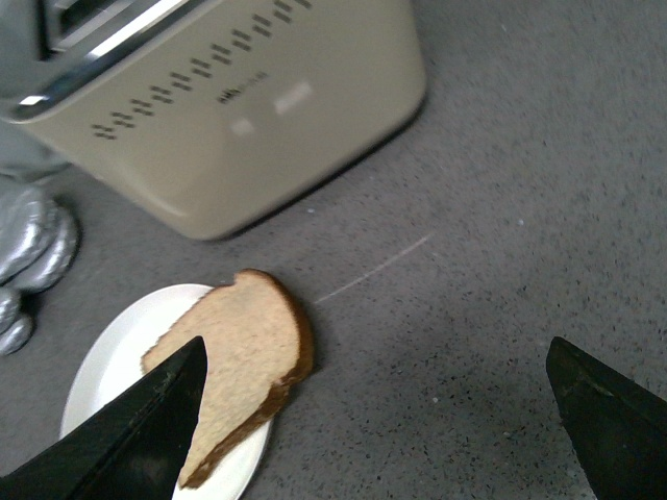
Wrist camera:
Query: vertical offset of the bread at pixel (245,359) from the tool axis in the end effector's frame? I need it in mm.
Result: The TCP, moving up or down in the gripper's frame to center on the bread at pixel (245,359), needs to go 128 millimetres down.
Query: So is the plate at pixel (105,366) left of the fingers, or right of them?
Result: Left, no doubt.
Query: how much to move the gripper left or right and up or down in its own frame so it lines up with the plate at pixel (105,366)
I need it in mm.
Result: It's 198 millimetres to the left and 182 millimetres down in the gripper's frame.
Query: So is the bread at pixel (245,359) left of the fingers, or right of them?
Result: Left, no doubt.
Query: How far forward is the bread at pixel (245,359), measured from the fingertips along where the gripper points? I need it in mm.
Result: About 127 millimetres, forward only.
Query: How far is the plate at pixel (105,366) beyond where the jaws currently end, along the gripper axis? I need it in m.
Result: Approx. 0.174 metres.
